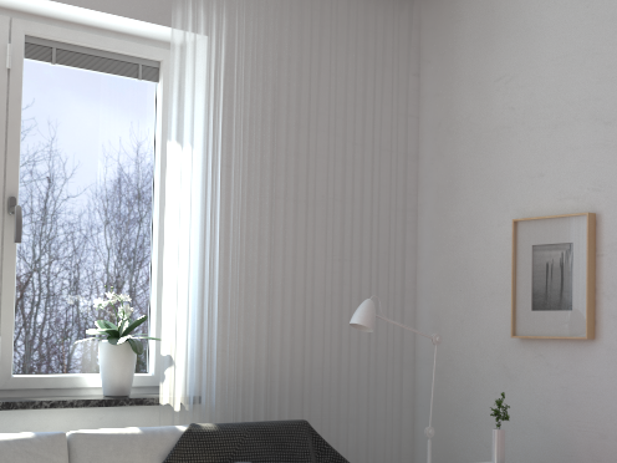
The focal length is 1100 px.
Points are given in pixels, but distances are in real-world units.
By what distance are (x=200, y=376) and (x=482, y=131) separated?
5.64 feet

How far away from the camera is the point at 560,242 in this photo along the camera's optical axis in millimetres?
4593

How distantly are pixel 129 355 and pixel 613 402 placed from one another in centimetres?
196

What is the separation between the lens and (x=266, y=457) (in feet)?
14.2

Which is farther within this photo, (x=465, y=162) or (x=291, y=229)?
(x=465, y=162)

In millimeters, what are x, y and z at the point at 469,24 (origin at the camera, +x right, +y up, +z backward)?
(762, 979, -5206)

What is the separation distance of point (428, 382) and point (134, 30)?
2092 mm

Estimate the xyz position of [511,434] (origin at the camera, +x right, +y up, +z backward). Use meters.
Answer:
(0.90, -0.90, -4.79)

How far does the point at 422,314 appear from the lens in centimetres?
532

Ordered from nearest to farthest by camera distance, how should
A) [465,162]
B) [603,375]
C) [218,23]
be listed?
[603,375] < [218,23] < [465,162]

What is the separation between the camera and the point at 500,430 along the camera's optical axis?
4.27 metres

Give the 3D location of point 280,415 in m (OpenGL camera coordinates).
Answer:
(-0.12, -0.79, -4.75)

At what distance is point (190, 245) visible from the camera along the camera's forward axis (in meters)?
4.54

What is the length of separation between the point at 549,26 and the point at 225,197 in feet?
5.23

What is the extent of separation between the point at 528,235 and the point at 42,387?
211 cm

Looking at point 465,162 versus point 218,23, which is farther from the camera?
point 465,162

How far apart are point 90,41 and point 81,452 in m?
1.72

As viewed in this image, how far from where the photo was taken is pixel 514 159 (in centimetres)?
490

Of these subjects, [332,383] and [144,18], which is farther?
[332,383]

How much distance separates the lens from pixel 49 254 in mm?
4551

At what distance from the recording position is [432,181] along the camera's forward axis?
5.34m

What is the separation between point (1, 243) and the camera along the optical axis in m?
4.41

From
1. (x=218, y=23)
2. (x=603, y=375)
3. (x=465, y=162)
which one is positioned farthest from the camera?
(x=465, y=162)
